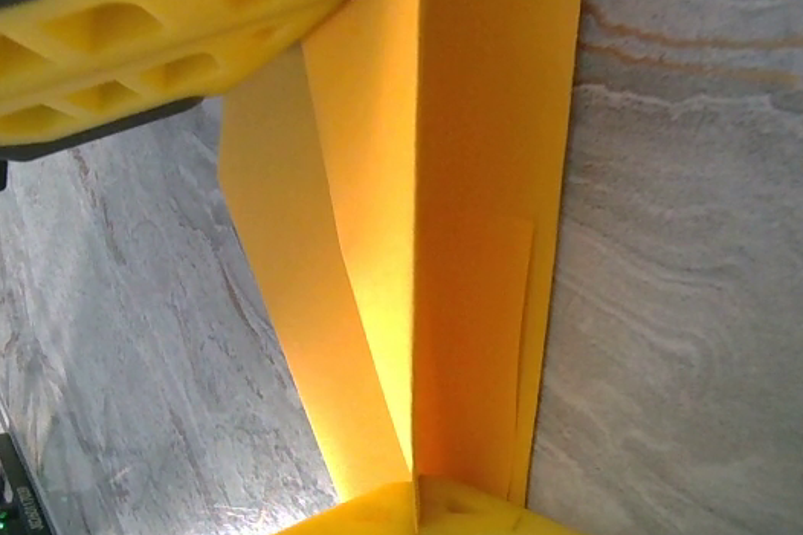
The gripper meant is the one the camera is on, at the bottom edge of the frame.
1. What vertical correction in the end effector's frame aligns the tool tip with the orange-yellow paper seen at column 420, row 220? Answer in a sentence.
The up/down offset of the orange-yellow paper seen at column 420, row 220 from the tool axis, in the tool frame, is 4.5 cm up.
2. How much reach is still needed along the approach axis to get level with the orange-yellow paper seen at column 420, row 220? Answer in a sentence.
In the pointing direction, the distance still to close between the jaws and the orange-yellow paper seen at column 420, row 220 is 0.7 cm.
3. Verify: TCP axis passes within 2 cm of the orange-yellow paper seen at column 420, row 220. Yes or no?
No.
